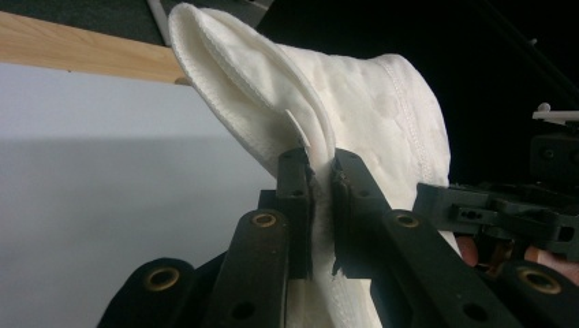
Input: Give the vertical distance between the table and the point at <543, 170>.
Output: roughly 0.230 m
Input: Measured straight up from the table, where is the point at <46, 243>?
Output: roughly 0.000 m
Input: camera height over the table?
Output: roughly 0.246 m
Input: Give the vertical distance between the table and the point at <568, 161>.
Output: roughly 0.243 m
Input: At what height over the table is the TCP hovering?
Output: roughly 0.181 m
